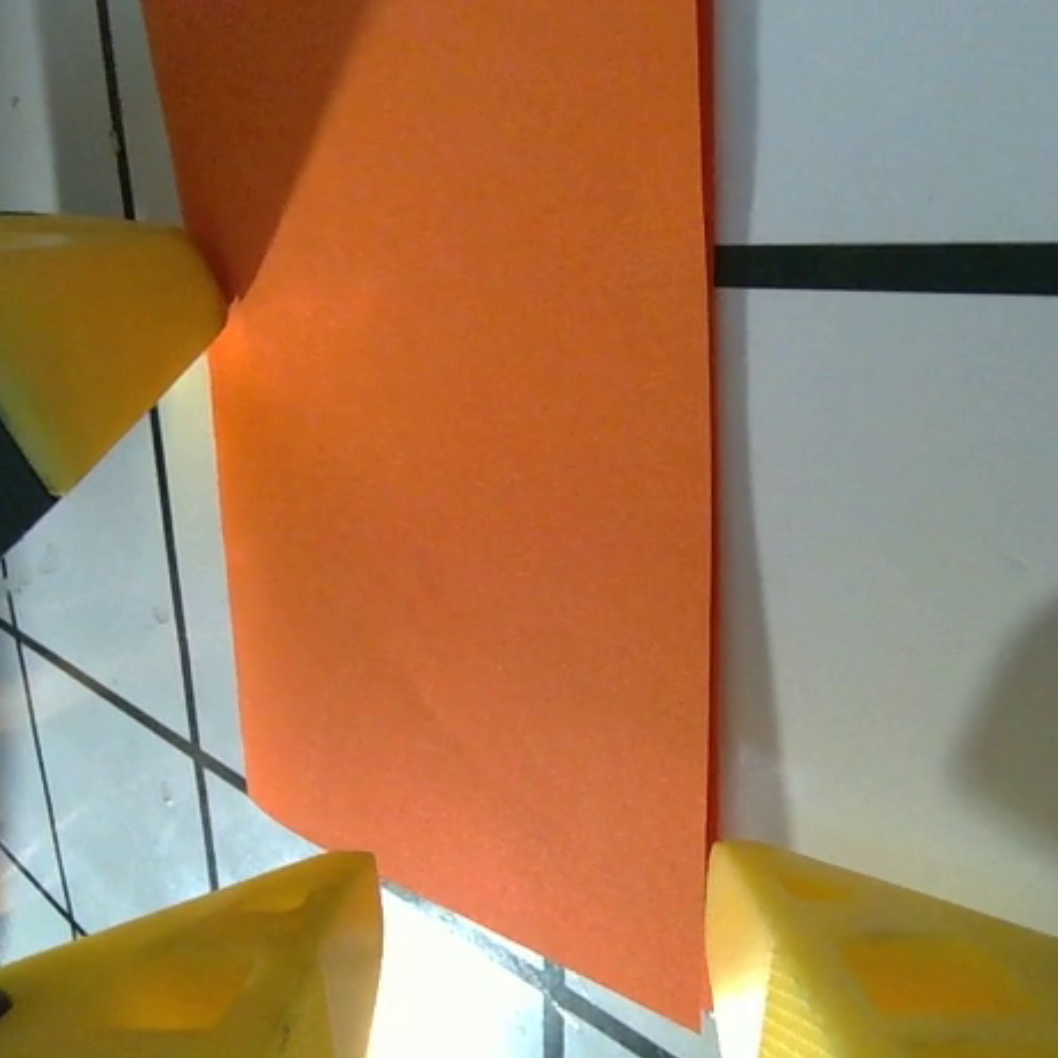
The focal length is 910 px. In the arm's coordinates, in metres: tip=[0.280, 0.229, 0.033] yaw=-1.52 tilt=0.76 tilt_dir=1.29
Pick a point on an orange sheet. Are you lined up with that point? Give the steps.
Orange sheet: at (441, 193)
Where the gripper would land if lowered straight down: (660, 813)
Gap right in the picture ≈ -0.030 m
Gap up in the picture ≈ 0.073 m
Picture right, in the arm's axes = (cos(yaw), sin(yaw)) = (cos(-1.52), sin(-1.52)) = (0.051, -0.999)
Picture up, in the arm's axes = (-sin(yaw), cos(yaw)) = (0.999, 0.051)
Move = gap right × picture right + gap up × picture up = -0.030 × (0.051, -0.999) + 0.073 × (0.999, 0.051) = (0.071, 0.034) m
New position = tip + move = (0.280, 0.229) + (0.071, 0.034) = (0.351, 0.263) m
Length of the move = √(0.071² + 0.034²) = 0.079 m
Lined up (within 0.02 m)? 0.079 ≥ 0.02, so no
